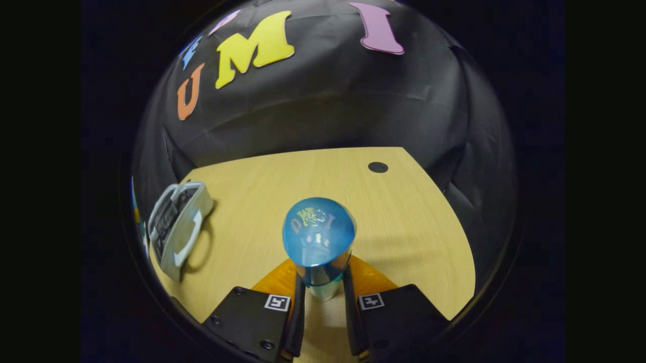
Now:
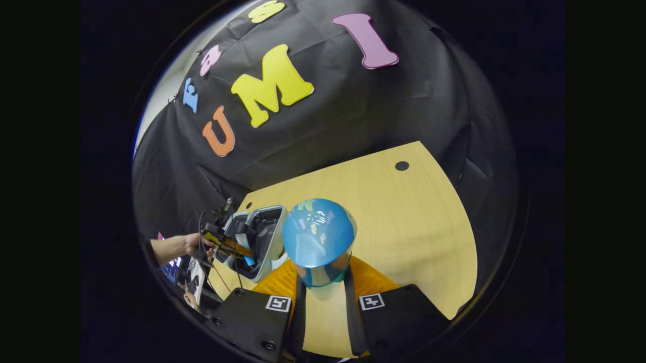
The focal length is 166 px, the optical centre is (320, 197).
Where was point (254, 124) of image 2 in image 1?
[218, 84]
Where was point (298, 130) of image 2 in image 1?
[260, 101]
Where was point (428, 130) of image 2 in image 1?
[416, 137]
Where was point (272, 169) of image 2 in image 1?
[218, 145]
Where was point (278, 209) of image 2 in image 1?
[197, 188]
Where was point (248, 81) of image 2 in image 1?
[235, 39]
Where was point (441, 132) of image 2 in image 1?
[431, 144]
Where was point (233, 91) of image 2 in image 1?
[218, 48]
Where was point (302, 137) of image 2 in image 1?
[260, 110]
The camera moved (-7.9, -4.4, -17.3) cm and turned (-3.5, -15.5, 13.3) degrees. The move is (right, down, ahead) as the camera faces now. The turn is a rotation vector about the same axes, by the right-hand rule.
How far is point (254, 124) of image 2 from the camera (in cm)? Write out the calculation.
Match in image 1: (218, 84)
Lens distortion: too large to triangulate
Depth by eye ≈ 69.4 cm
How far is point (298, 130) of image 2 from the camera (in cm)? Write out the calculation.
Match in image 1: (260, 101)
Lens distortion: too large to triangulate
Depth by eye ≈ 70.4 cm
